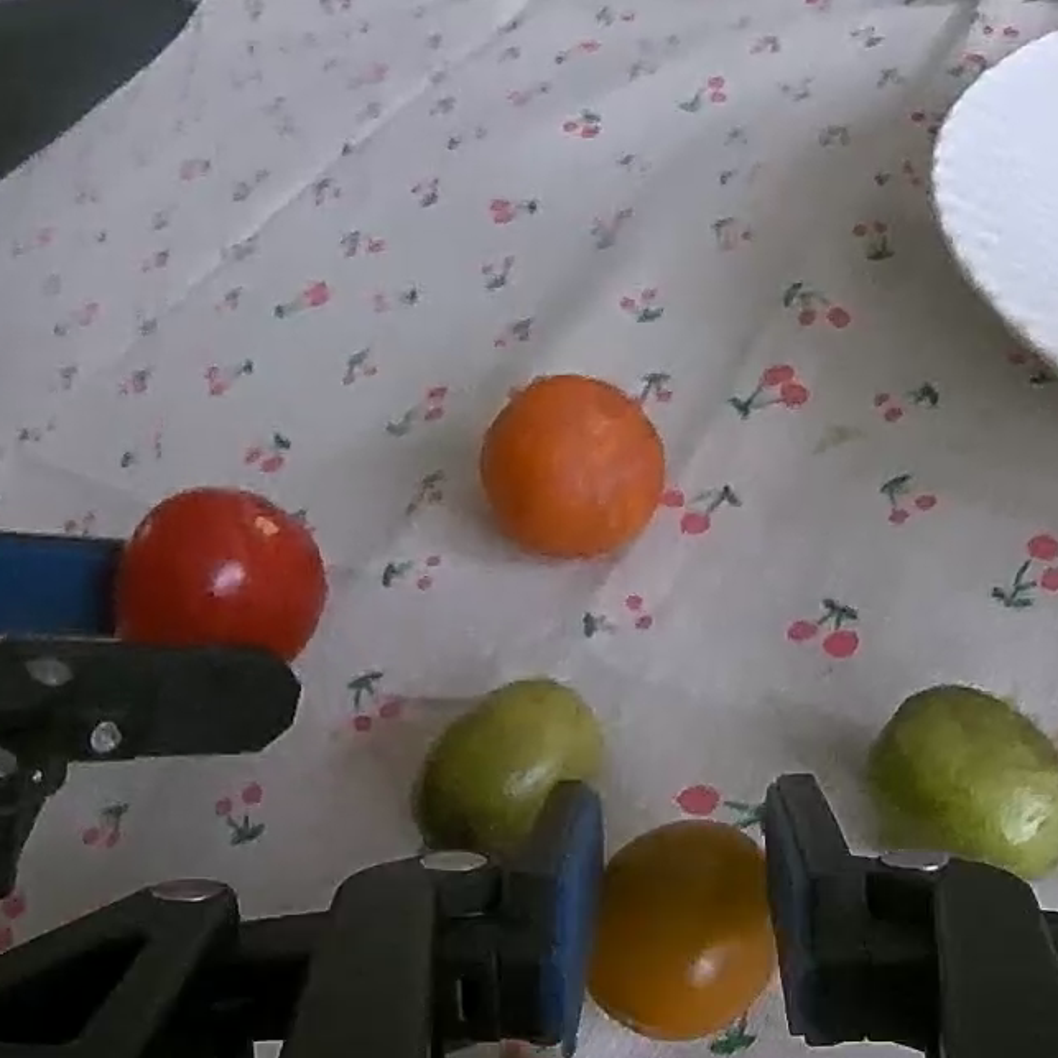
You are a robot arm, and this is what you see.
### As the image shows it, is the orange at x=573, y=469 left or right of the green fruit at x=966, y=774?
left

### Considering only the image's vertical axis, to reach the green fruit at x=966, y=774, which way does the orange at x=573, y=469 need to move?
down

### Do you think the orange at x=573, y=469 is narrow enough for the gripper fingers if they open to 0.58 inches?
No

